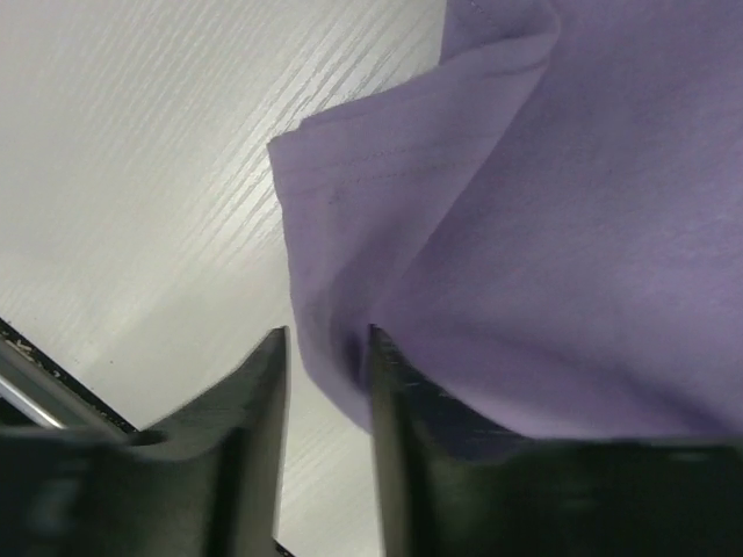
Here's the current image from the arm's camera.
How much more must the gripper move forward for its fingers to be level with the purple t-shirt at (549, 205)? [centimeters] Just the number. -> 4.5
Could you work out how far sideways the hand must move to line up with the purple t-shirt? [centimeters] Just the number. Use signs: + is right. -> 7.5
